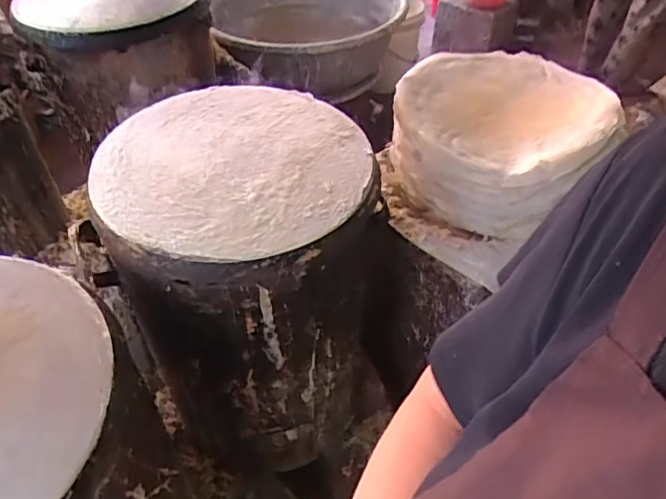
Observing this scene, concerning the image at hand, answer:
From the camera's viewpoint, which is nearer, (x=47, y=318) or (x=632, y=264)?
(x=632, y=264)

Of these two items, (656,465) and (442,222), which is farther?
(442,222)

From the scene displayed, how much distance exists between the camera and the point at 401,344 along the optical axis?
1230 millimetres

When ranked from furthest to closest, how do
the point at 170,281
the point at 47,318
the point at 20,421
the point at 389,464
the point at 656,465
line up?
the point at 170,281
the point at 47,318
the point at 20,421
the point at 389,464
the point at 656,465

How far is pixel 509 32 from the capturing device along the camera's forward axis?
7.411ft

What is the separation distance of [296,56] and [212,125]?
0.496 metres

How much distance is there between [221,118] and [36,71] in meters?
0.527

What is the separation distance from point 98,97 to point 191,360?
62.3cm

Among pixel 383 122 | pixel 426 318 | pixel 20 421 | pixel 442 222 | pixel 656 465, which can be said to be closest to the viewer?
pixel 656 465

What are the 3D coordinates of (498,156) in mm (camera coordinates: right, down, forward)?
(259, -147, 865)

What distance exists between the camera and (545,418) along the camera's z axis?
0.780 feet

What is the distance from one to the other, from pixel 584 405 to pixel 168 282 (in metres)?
0.532

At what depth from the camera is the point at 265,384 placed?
2.727 feet

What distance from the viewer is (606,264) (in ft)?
0.772

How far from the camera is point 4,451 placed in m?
0.494

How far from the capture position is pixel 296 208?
0.690 m

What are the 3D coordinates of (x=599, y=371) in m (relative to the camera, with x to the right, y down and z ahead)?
(0.107, 0.049, 0.222)

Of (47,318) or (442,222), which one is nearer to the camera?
(47,318)

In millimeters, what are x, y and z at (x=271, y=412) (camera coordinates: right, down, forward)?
(-101, 269, 907)

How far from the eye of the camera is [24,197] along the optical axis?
1173mm

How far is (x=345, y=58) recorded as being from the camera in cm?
133.1

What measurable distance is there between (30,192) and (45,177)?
0.051 metres
